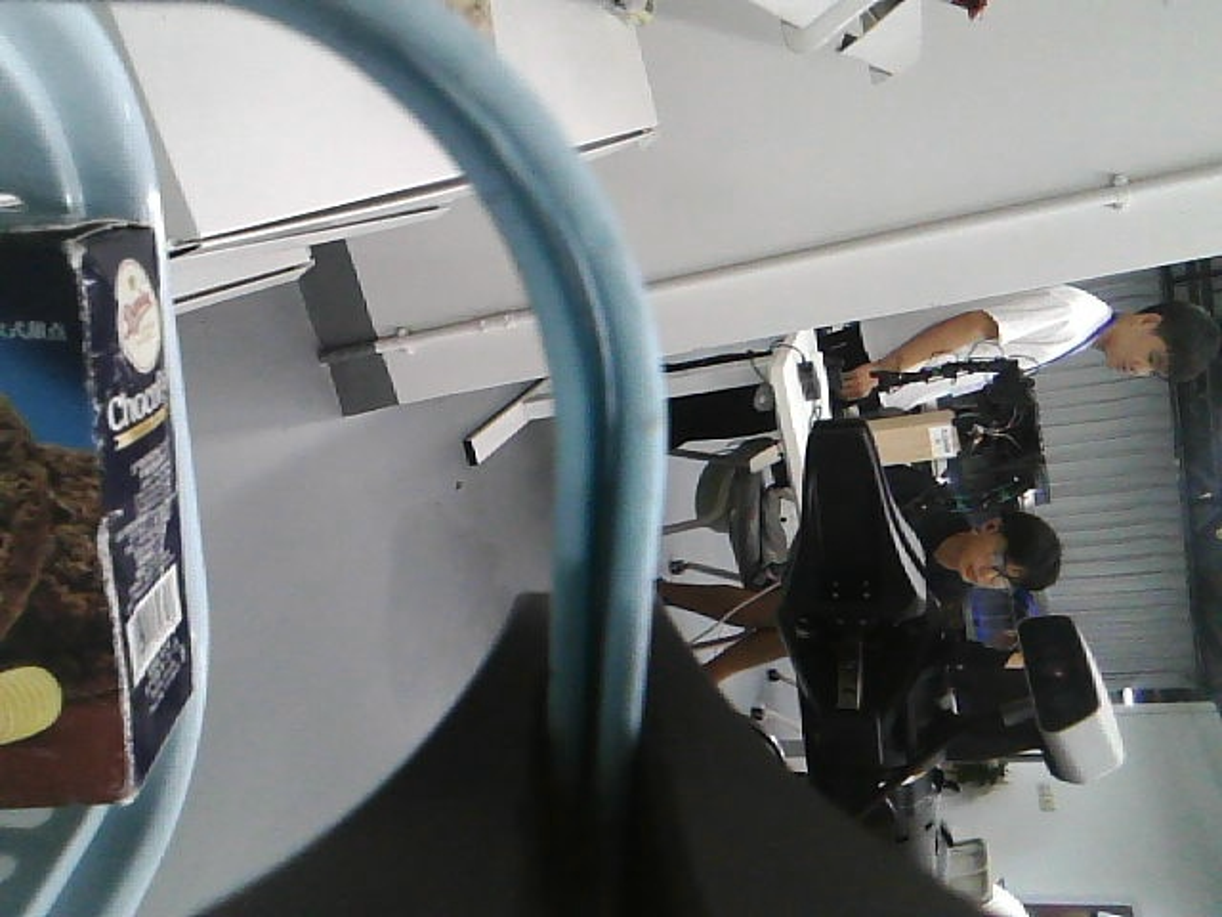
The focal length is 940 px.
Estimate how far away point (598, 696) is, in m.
0.09
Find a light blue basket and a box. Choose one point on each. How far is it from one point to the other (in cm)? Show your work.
Light blue basket: pixel (86, 860), depth ≈ 22.3 cm
Box: pixel (96, 644), depth ≈ 21.1 cm
Difference across the image ≈ 5.4 cm
Depth difference = 22.3 - 21.1 = 1.2 cm
Distance = sqrt(difference across the image^2 + depth difference^2) = sqrt(5.4^2 + 1.2^2) = 5.5 cm
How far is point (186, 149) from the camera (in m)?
0.44
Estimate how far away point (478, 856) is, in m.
0.06
